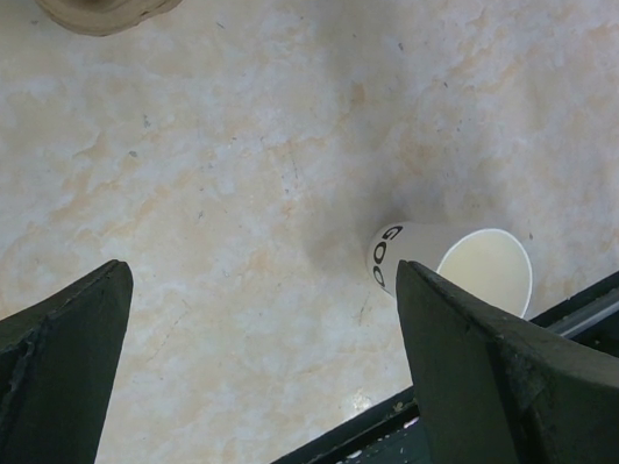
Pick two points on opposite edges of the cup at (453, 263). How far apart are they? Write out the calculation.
Actual span ≈ 12.6 cm
Edges: (368, 250), (532, 276)
Apparent span = √((532 − 368)² + (276 − 250)²) = 166 px
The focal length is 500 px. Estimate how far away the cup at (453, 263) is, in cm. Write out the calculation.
Depth = focal length × actual span ÷ apparent span = 500 × 12.6 ÷ 166 = 38.0 cm
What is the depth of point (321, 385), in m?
0.446
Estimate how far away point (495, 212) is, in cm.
48.2
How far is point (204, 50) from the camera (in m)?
0.376
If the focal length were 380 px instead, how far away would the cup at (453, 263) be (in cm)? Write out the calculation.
Depth = focal length × actual span ÷ apparent span = 380 × 12.6 ÷ 166 = 28.8 cm
